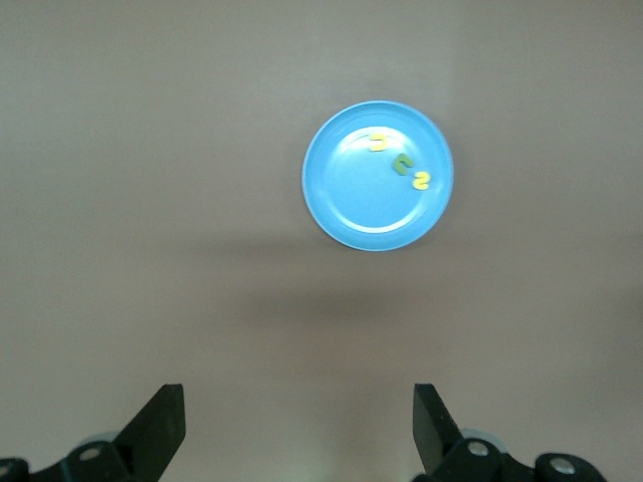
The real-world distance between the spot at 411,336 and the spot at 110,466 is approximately 53 cm.
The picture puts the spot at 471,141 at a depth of 53 cm.
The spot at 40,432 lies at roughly 63 cm from the camera.
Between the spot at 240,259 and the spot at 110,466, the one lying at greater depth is the spot at 240,259.
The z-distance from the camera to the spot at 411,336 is 59 cm.
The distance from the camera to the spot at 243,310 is 58 cm.
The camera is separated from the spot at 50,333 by 59 cm.
